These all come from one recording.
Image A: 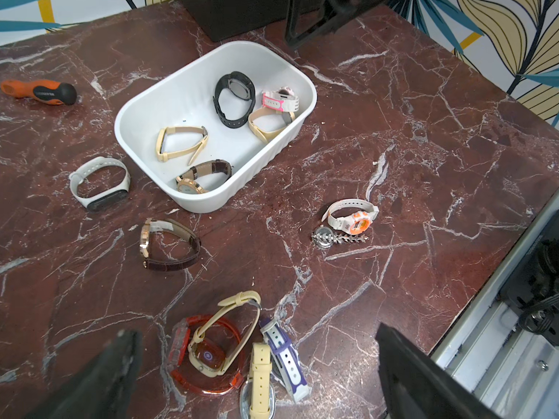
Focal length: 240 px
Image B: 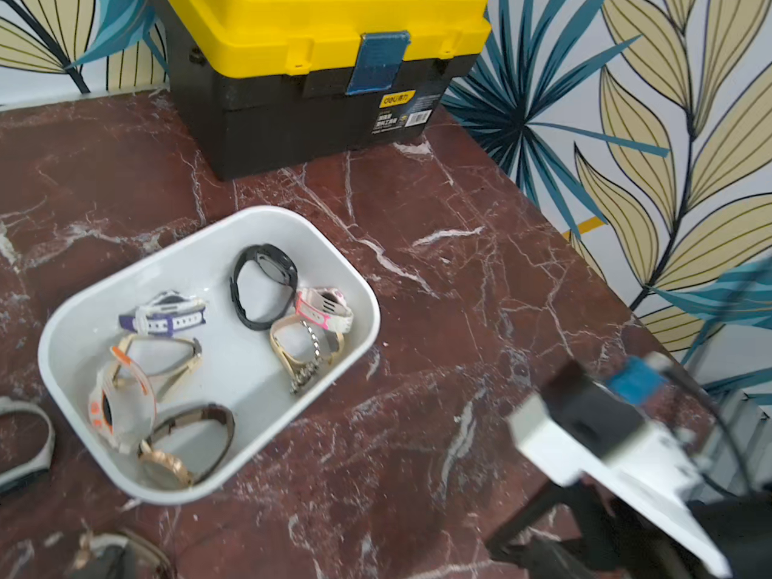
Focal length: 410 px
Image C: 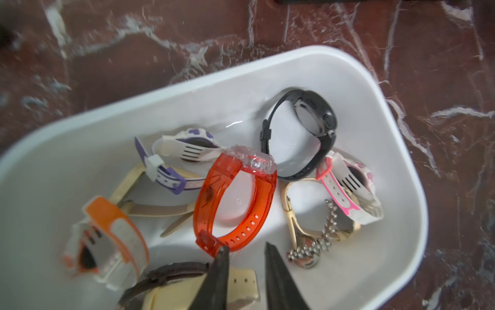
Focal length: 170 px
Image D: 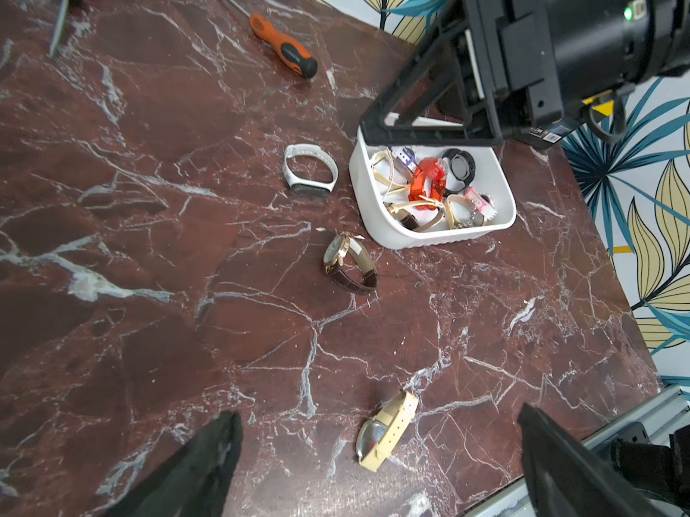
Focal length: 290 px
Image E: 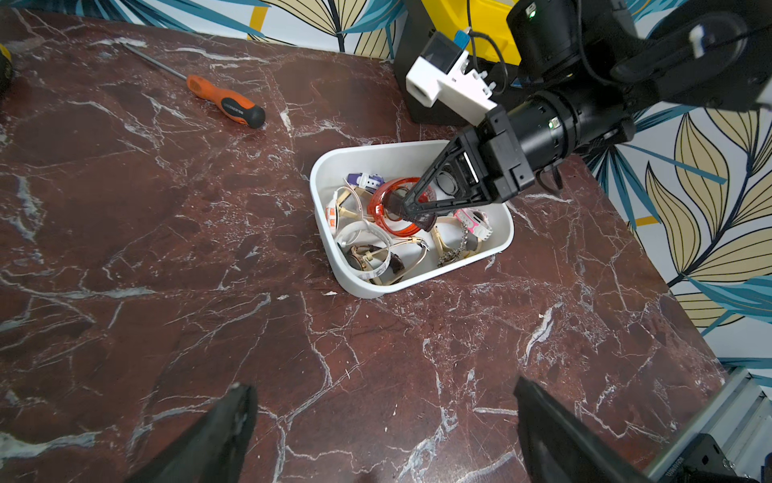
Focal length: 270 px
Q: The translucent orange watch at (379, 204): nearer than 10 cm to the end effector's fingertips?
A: no
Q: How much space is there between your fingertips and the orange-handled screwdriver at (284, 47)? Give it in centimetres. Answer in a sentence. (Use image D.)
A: The gap is 44.1 cm.
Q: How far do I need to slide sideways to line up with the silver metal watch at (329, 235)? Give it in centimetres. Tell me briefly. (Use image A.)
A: Around 8.9 cm right.
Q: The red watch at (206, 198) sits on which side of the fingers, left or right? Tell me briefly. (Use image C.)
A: Left, no doubt.
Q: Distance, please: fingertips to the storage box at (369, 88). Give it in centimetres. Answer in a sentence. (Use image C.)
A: The gap is 14.0 cm.
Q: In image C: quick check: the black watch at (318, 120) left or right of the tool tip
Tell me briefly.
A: Right, that's it.
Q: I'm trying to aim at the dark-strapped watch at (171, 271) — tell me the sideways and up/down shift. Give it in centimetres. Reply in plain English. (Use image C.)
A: Needs 5.7 cm left and 4.3 cm down to point at the dark-strapped watch at (171, 271).
